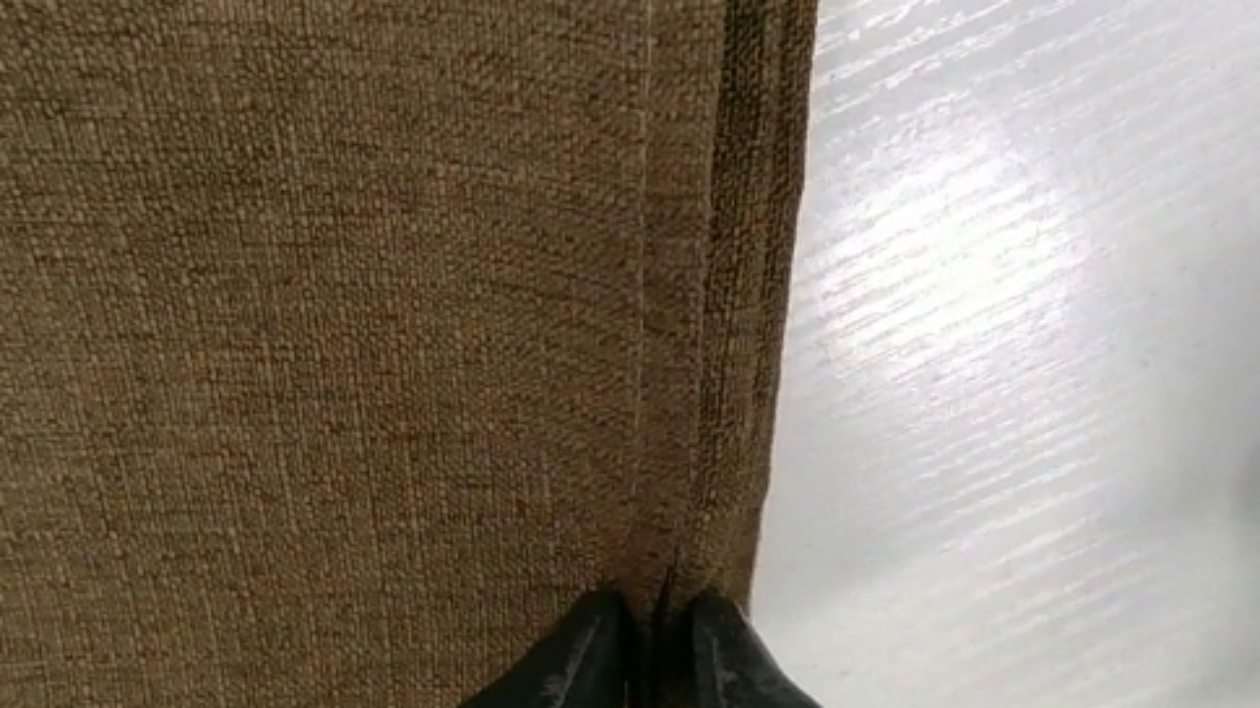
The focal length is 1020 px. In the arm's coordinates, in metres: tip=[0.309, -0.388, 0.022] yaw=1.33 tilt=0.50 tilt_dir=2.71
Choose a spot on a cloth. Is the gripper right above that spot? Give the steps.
Cloth: at (329, 214)
Where the gripper would land: (657, 612)
Offset right in the picture ≈ -0.038 m
Offset up in the picture ≈ 0.058 m
Picture right, in the arm's axes = (cos(yaw), sin(yaw)) = (cos(1.33), sin(1.33)) = (0.238, 0.971)
Picture up, in the arm's axes = (-sin(yaw), cos(yaw)) = (-0.971, 0.238)
Move = offset right · picture right + offset up · picture up = -0.038 · (0.238, 0.971) + 0.058 · (-0.971, 0.238) = (-0.065, -0.023) m
Goal = tip + move = (0.309, -0.388) + (-0.065, -0.023) = (0.244, -0.411) m
Length of the move = √((-0.065)² + (-0.023)²) = 0.069 m
Lined up (within 0.02 m)? 0.069 ≥ 0.02, so no
